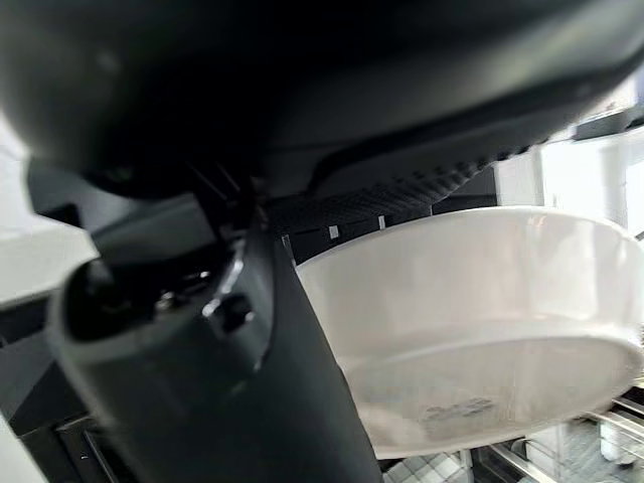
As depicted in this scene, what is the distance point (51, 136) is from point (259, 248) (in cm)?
3.9

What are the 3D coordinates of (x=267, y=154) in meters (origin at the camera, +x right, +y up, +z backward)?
(-0.011, 0.019, -0.060)

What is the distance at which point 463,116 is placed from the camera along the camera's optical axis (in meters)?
0.062

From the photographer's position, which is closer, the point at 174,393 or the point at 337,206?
the point at 174,393

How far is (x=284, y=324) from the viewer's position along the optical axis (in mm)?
63

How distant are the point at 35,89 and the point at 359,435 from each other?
98mm

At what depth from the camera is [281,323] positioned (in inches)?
2.46

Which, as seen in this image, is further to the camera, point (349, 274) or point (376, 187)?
point (349, 274)

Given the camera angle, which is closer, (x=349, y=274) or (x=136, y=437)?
(x=136, y=437)

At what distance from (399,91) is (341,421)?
0.245 feet

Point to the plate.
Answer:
[472,322]

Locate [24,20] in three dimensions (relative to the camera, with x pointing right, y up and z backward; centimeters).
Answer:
(-3.9, 3.1, -3.9)

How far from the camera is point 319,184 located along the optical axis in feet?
0.232

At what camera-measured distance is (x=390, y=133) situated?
6.2 centimetres

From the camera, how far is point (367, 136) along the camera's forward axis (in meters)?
0.061

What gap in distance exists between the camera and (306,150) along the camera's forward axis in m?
0.061

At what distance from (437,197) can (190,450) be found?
8.5 cm

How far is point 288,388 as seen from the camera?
0.207 ft
